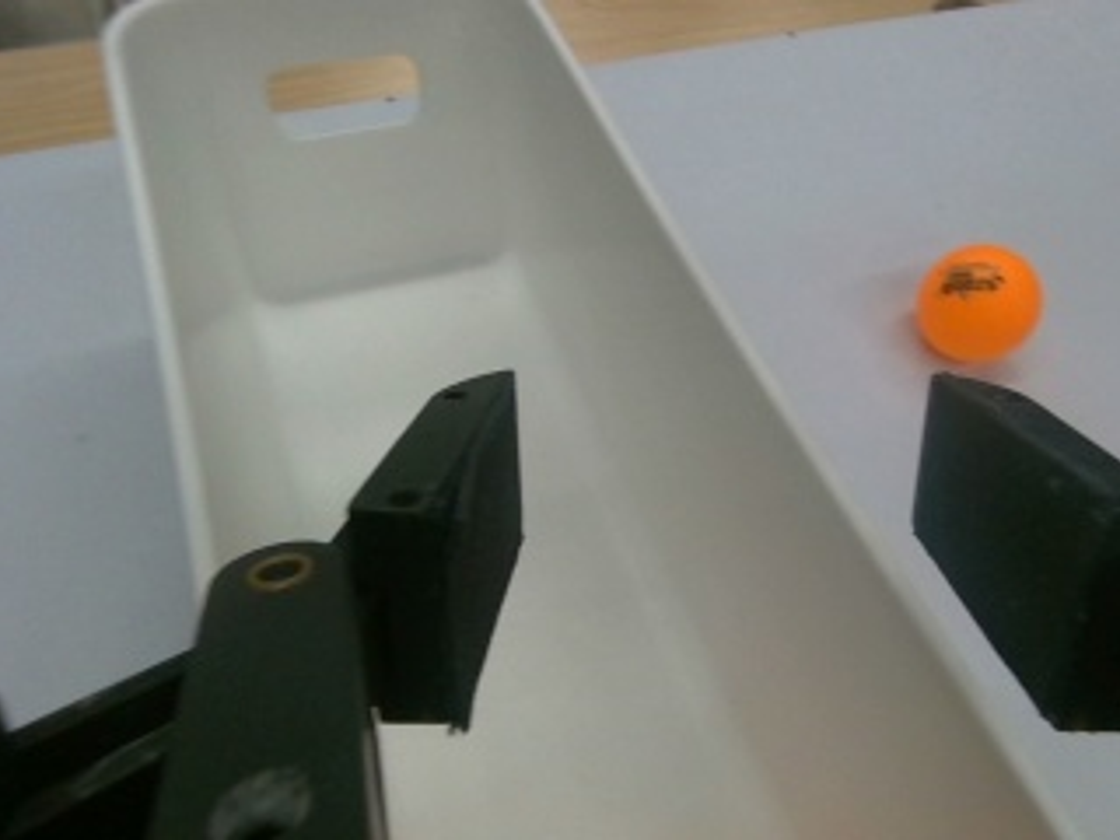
<question>I need the actual distance from the bin at [337, 194] to the loose ball at [978, 302], not the on-screen one. No need to be exact. Don't use digits.</question>
<answer>twenty-one centimetres</answer>
<question>What's the loose ball at [978, 302]'s width? No need to be exact. Don't use digits.</question>
<answer>four centimetres</answer>
<question>Report the depth value at the loose ball at [978, 302]. No need to be exact. Don't use digits.</question>
<answer>twenty-five centimetres</answer>
